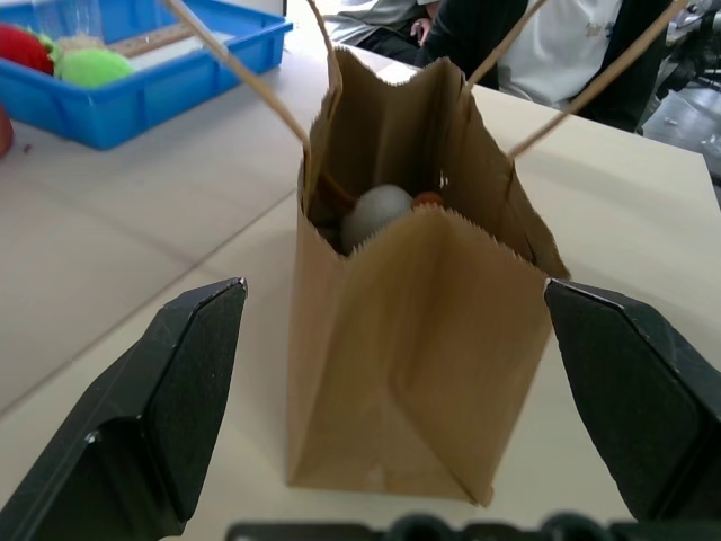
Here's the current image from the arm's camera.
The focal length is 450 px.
which of the spot at (427, 520) and the pale plush toy at (376, 212) does the camera see from farther away
pale plush toy at (376, 212)
Is the spot at (220, 330) further away from the camera than the spot at (425, 443)?
no
Work out whether the spot at (237, 283) or the spot at (380, 499) is the more distant one.
spot at (380, 499)
Need to know the nearer one: the spot at (114, 304) or the spot at (501, 500).
spot at (501, 500)
I need the actual distance from the spot at (114, 304) to the pale plush toy at (376, 212), not the on-screen one. Give it in cm. Number only.
18.2
